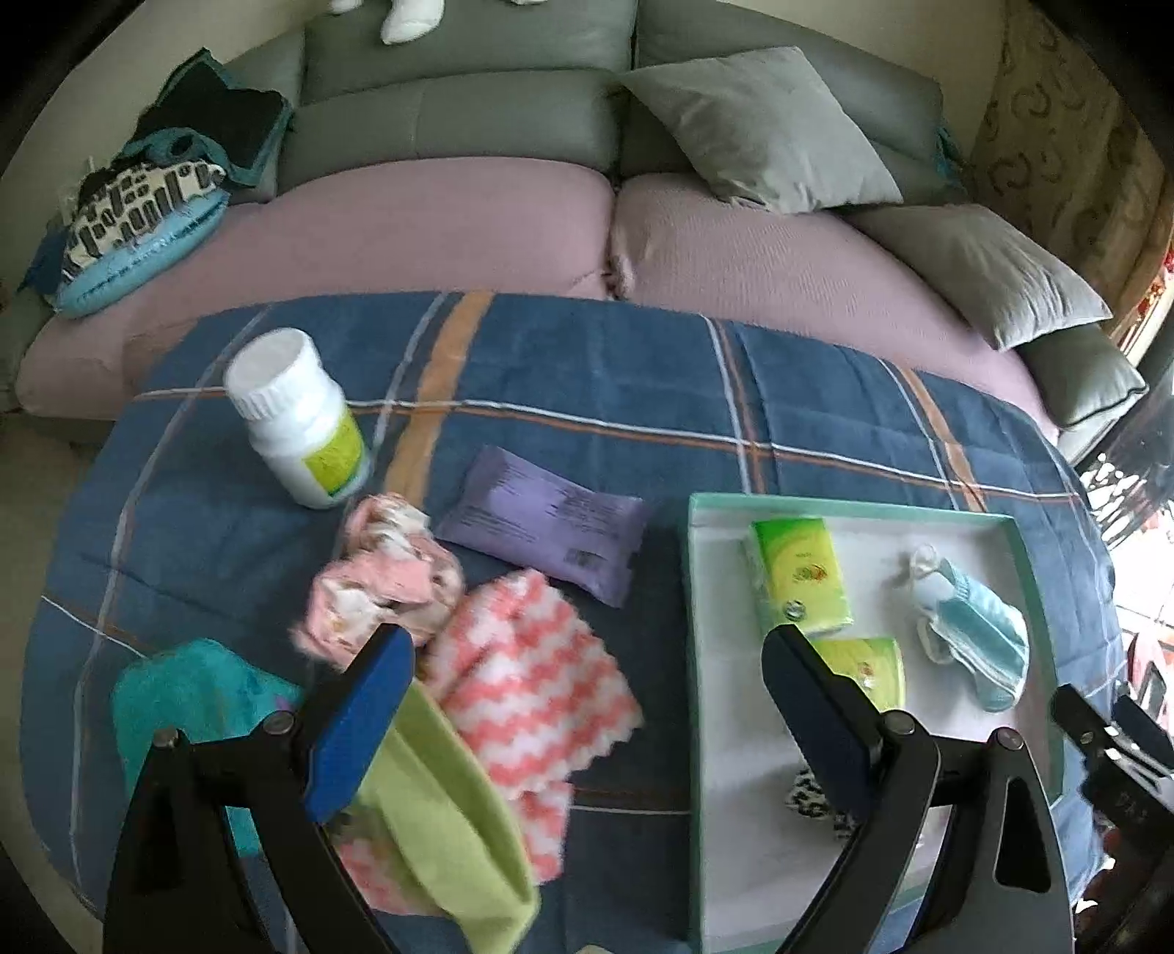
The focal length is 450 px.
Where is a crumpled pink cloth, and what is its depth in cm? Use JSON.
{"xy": [382, 588], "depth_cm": 17.5}
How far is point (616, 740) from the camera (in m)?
0.173
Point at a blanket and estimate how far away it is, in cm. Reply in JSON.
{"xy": [588, 382], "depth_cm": 29.6}
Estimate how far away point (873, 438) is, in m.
0.298
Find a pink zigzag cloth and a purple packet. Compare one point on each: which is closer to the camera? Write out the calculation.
Pink zigzag cloth: at (529, 683), depth ≈ 18.8 cm
Purple packet: at (544, 529), depth ≈ 22.6 cm
Comparison: 18.8 < 22.6
Closer to the camera: pink zigzag cloth
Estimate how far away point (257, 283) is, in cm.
39.2
